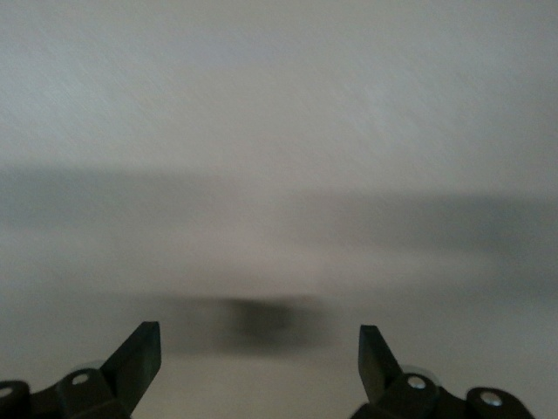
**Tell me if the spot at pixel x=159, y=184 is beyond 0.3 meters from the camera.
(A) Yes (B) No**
B

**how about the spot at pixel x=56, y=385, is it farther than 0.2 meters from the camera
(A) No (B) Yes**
A

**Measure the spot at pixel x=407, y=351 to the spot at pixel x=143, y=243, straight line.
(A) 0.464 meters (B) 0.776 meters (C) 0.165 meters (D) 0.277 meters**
C

